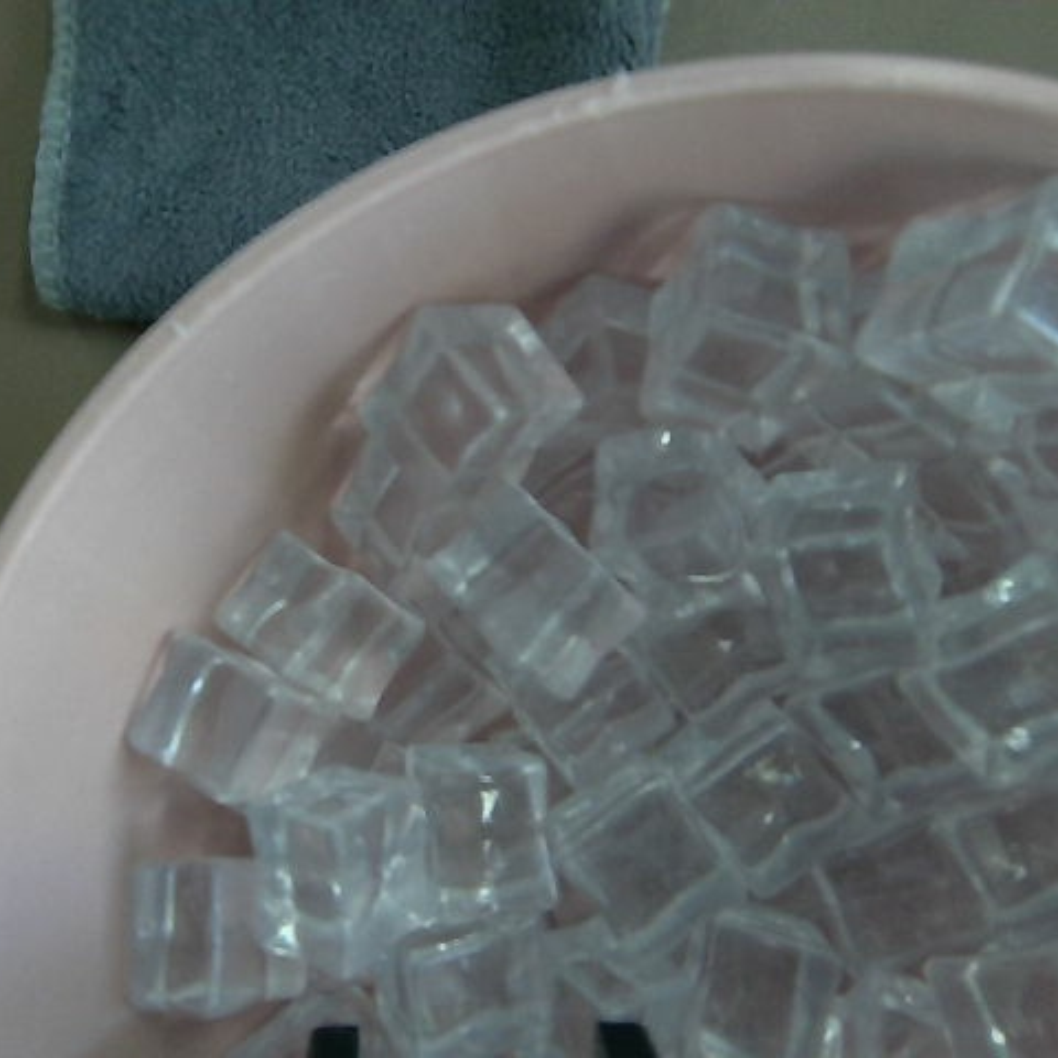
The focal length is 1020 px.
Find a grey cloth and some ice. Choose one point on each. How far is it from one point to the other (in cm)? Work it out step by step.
Grey cloth: pixel (199, 120), depth ≈ 20.9 cm
Ice: pixel (199, 959), depth ≈ 16.3 cm
Difference across the image ≈ 15.3 cm
Depth difference = 20.9 − 16.3 = 4.6 cm
Total distance = √(difference across the image² + depth difference²) = √(15.3² + 4.6²) = 16.0 cm
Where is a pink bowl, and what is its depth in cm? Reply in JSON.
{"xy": [195, 452], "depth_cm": 15.8}
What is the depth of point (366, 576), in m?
0.17
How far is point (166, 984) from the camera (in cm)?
16.3
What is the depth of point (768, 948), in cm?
13.7
